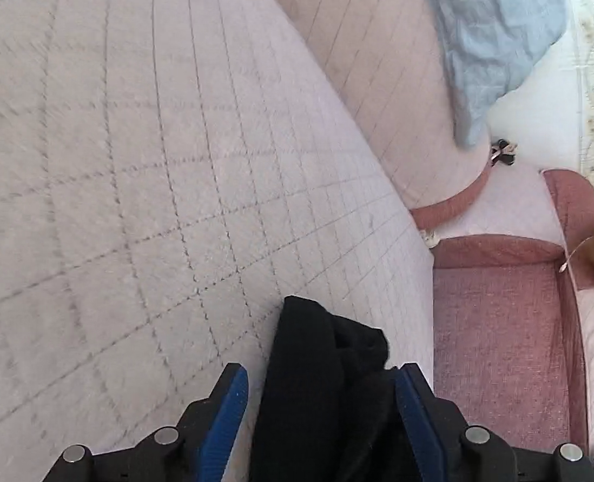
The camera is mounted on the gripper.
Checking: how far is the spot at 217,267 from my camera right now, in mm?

approx. 178 mm

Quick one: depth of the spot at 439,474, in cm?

approx. 5.8 cm

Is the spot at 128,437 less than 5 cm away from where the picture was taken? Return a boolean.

false

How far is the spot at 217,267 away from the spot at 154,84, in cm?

approx. 10.9 cm

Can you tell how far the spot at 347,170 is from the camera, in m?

approx. 0.366 m

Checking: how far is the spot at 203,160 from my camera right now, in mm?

approx. 182 mm

